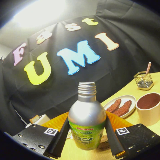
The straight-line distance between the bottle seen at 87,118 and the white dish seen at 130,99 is 0.356 metres.
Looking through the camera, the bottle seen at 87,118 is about 0.087 metres away.
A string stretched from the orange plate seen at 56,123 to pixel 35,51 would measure 0.850 metres.
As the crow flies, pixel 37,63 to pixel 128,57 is 0.916 metres.
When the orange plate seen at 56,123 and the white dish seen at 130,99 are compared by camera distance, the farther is the white dish.
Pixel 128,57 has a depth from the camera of 0.622 metres.
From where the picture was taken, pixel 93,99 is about 0.102 metres away.
